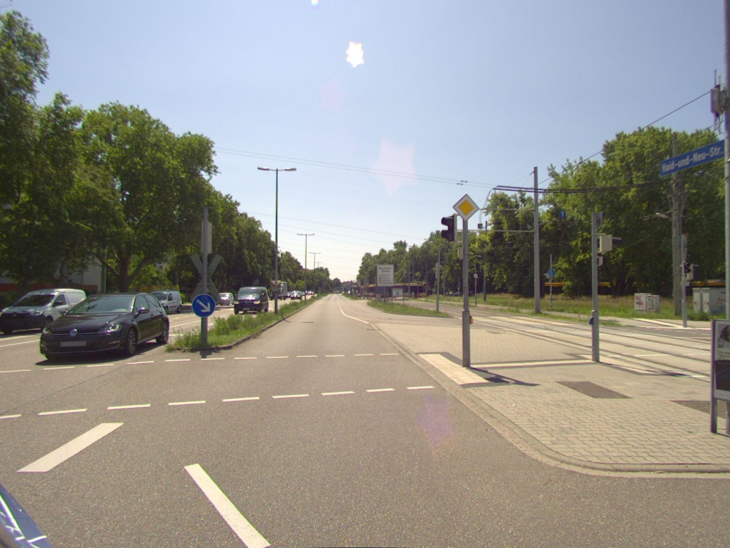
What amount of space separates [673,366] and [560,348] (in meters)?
3.13

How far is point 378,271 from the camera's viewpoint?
51061 mm

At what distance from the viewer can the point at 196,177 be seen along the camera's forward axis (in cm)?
4566

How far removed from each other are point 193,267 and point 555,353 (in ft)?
198

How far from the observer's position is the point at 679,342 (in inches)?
608

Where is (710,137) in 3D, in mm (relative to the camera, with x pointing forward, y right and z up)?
(5518, 4156, 1593)

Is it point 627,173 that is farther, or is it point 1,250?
point 627,173

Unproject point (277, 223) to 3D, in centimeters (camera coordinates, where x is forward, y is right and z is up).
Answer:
(2731, -527, 293)

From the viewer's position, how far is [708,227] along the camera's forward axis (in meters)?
42.6

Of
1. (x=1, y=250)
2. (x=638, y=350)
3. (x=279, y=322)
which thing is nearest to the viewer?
(x=638, y=350)

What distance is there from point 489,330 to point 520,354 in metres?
8.24

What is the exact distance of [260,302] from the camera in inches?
1289

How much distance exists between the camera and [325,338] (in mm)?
15182

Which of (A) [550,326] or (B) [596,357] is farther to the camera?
(A) [550,326]

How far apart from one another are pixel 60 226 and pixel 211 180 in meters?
17.2

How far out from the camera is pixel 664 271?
4966cm

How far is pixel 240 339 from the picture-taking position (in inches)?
478

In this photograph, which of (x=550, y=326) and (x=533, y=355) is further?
(x=550, y=326)

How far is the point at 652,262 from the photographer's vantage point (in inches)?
1881

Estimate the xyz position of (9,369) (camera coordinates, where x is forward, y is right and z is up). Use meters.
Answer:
(8.49, -6.67, -1.74)

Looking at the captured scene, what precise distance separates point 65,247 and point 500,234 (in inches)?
1822

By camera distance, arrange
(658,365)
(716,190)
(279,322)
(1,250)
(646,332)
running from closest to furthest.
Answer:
(658,365), (646,332), (279,322), (1,250), (716,190)

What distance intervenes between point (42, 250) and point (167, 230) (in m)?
18.6
